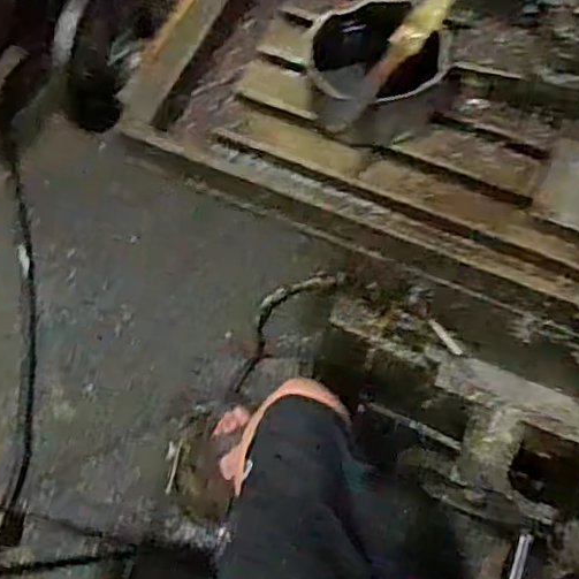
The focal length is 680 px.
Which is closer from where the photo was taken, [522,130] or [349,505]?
[522,130]

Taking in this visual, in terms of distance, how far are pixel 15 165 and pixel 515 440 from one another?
129.5cm

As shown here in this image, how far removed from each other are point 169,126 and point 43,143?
1061 mm

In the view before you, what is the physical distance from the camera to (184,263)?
1.490m

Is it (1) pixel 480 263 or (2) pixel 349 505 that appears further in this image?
(2) pixel 349 505

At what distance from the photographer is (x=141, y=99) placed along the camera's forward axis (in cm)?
60.8

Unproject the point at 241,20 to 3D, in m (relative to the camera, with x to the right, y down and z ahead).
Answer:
(-0.044, -0.246, 0.643)

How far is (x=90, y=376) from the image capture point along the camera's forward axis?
140.5 centimetres

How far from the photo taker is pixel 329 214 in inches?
22.44

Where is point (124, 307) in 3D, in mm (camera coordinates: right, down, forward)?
(-346, 39, 1440)

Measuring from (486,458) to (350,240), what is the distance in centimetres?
26.5

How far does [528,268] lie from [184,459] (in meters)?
0.756

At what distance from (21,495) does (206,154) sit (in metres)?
0.990

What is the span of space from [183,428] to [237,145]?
672mm

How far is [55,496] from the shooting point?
130.2 cm

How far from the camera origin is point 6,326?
145.0 centimetres

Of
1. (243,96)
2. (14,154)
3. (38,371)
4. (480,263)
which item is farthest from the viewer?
(14,154)

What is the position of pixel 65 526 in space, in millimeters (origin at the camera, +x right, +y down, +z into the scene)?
(-427, 451, 1276)

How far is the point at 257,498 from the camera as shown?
65.7 centimetres

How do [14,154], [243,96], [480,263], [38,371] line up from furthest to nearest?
[14,154] → [38,371] → [243,96] → [480,263]

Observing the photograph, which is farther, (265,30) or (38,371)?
(38,371)

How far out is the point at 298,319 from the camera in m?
1.447

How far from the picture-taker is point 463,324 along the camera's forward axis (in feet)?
2.135
